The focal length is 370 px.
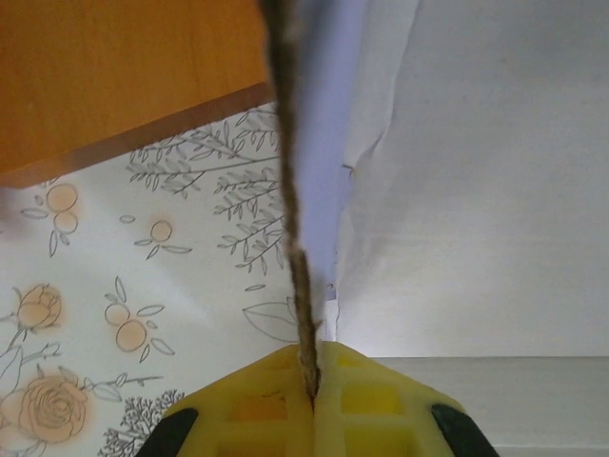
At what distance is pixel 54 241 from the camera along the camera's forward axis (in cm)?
14.6

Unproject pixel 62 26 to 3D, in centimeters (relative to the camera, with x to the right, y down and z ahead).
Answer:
(-8.6, -7.1, 12.9)

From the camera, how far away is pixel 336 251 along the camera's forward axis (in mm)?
139

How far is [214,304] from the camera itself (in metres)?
0.142

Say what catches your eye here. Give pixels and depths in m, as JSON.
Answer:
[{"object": "white box panel", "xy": [476, 190], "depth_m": 0.137}]

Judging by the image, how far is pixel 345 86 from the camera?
139mm

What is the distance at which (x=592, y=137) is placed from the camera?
0.444 ft

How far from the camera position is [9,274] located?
147 millimetres

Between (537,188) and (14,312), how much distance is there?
208 millimetres

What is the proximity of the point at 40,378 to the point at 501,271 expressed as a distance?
0.183m

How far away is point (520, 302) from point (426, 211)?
0.048m

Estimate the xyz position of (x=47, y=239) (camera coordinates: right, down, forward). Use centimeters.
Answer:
(-10.4, 0.4, 14.6)

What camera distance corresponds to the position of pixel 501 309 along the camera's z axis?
5.35 inches

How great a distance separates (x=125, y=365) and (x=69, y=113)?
0.095m

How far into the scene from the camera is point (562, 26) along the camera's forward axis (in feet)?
0.449
